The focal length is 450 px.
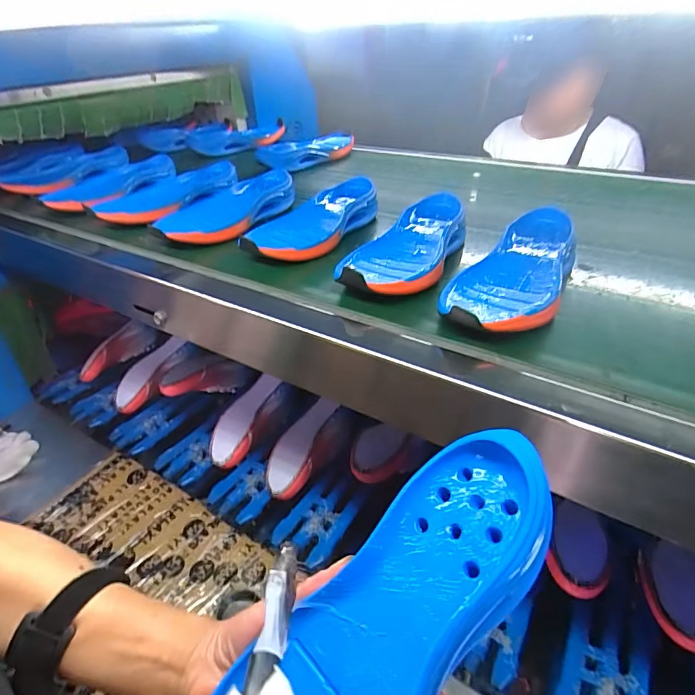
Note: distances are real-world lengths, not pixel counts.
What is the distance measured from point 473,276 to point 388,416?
0.164 metres

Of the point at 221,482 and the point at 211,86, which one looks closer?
the point at 221,482

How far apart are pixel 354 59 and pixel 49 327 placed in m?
0.863

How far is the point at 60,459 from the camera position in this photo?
2.648 ft

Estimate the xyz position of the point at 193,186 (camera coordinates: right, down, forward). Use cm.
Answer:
(-26.0, -27.2, 75.7)

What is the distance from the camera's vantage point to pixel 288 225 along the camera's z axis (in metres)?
0.593

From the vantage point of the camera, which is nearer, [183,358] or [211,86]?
[183,358]

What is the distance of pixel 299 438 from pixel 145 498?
262 mm

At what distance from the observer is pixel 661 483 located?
2.717 feet

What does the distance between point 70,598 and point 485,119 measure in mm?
1227

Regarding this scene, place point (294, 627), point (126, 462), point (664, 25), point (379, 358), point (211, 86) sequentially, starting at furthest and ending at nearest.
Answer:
point (211, 86) → point (664, 25) → point (126, 462) → point (379, 358) → point (294, 627)

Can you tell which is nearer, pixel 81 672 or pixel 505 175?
pixel 81 672

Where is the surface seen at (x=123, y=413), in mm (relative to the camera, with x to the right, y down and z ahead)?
(-463, 136, 926)

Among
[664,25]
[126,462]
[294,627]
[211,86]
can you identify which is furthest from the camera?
[211,86]

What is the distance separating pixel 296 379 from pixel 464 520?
0.796 ft

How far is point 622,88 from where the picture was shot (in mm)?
993

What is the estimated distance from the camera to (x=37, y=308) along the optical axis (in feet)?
3.132

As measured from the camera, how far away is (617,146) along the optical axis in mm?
1105

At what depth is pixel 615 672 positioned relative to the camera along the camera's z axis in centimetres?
53.8

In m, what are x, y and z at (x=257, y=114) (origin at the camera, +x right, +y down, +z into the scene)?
(-0.238, -0.617, 1.184)

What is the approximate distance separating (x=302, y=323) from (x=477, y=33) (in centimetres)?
69.4

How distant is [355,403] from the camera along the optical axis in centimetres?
43.2

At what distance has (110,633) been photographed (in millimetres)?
291
